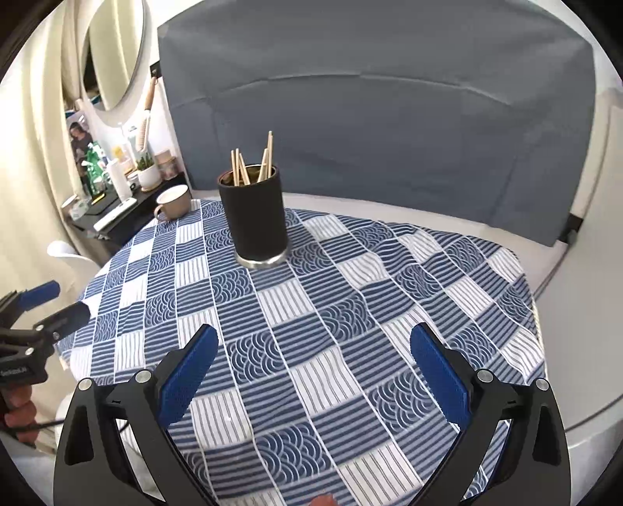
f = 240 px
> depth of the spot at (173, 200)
0.553 meters
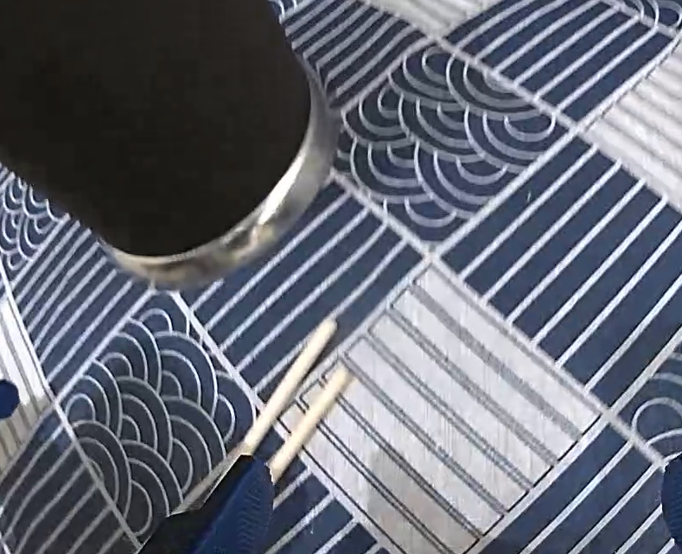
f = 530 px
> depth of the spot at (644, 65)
0.179 meters
